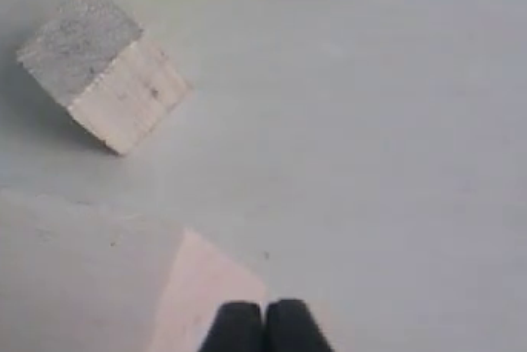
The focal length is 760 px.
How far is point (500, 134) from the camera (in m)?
0.301
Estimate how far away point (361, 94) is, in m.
0.331
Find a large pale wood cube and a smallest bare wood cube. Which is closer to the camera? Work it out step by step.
Large pale wood cube: at (83, 306), depth ≈ 23.6 cm
Smallest bare wood cube: at (94, 60), depth ≈ 31.2 cm
Depths: 23.6 < 31.2
Answer: large pale wood cube
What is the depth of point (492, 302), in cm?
27.4
